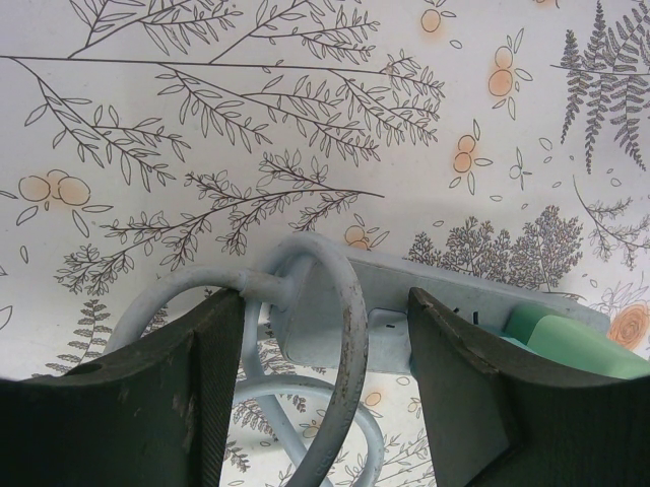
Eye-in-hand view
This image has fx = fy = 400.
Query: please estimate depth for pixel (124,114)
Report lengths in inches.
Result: It's about 4.9 in away.
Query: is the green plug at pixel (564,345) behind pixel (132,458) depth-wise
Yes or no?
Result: yes
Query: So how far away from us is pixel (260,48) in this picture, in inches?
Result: I'd say 5.3 in.
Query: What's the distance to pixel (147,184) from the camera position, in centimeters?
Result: The camera is 13.4 cm from pixel (147,184).
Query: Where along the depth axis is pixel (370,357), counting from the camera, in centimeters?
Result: Maybe 15.6 cm.
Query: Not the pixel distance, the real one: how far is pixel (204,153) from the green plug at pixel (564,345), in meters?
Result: Somewhere around 0.149 m.
